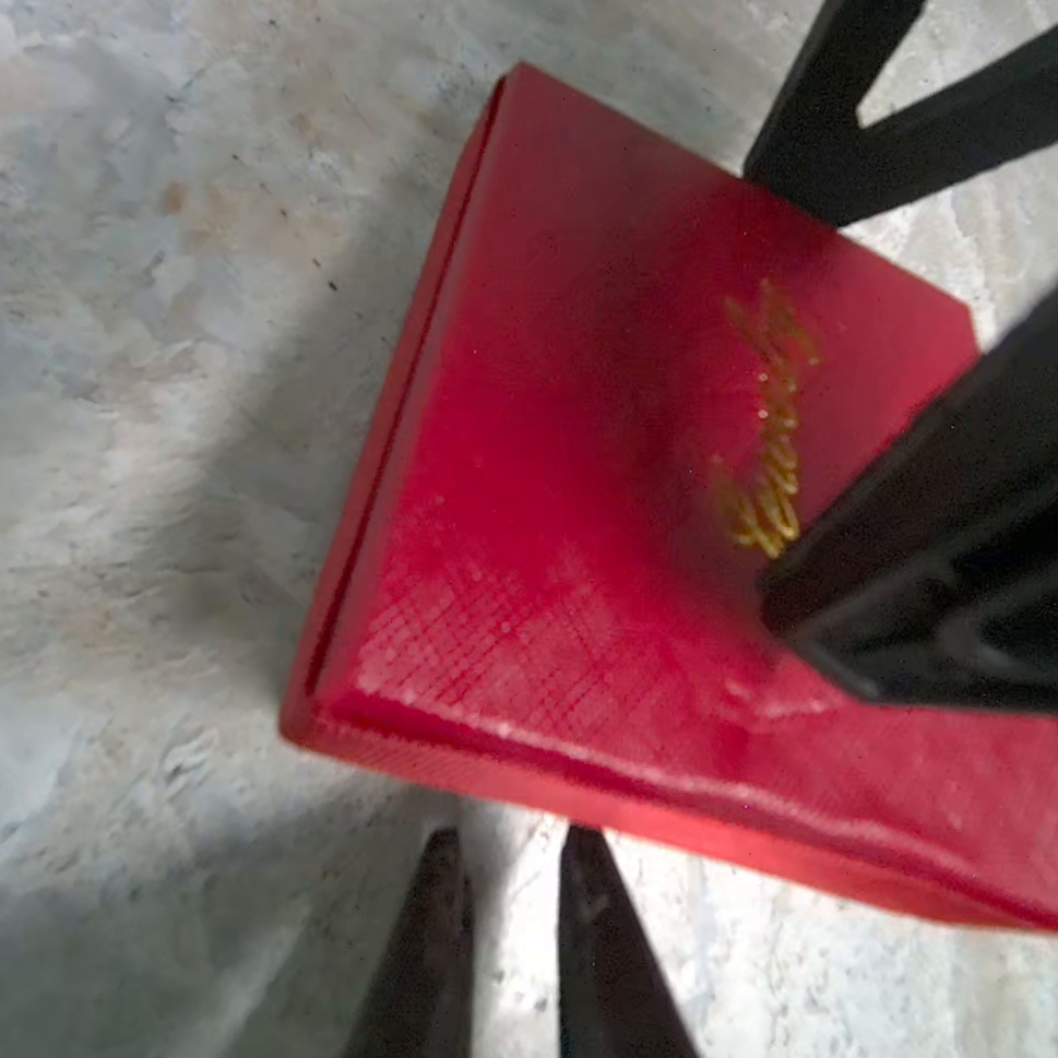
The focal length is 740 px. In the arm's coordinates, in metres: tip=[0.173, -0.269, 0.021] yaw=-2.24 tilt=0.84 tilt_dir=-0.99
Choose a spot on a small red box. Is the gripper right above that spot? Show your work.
Small red box: pixel (573, 580)
Spot straight below the gripper: (480, 829)
Offset right in the image ≈ -0.002 m
Offset up in the image ≈ 0.029 m
Image right, in the arm's axes = (cos(yaw), sin(yaw)) = (cos(-2.24), sin(-2.24)) = (-0.620, -0.784)
Image up, in the arm's axes = (-sin(yaw), cos(yaw)) = (0.784, -0.620)
Move = offset right × image right + offset up × image up = -0.002 × (-0.620, -0.784) + 0.029 × (0.784, -0.620) = (0.024, -0.016) m
New position = tip + move = (0.173, -0.269) + (0.024, -0.016) = (0.197, -0.285) m
Distance to move = √(0.024² + (-0.016)²) = 0.029 m
Lined up (within 0.02 m)? 0.029 ≥ 0.02, so no
